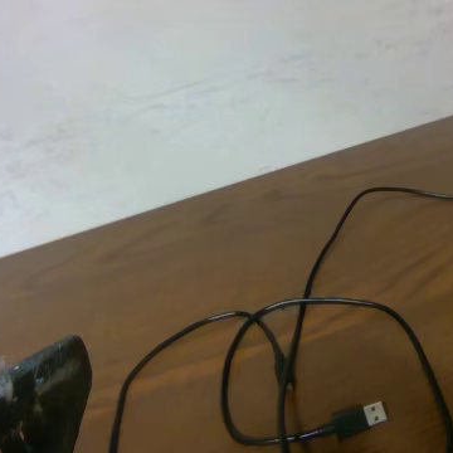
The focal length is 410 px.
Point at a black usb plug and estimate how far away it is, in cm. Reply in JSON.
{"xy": [352, 420], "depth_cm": 25.6}
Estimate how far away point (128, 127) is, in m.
0.54
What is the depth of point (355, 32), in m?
0.56
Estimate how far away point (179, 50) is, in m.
0.52
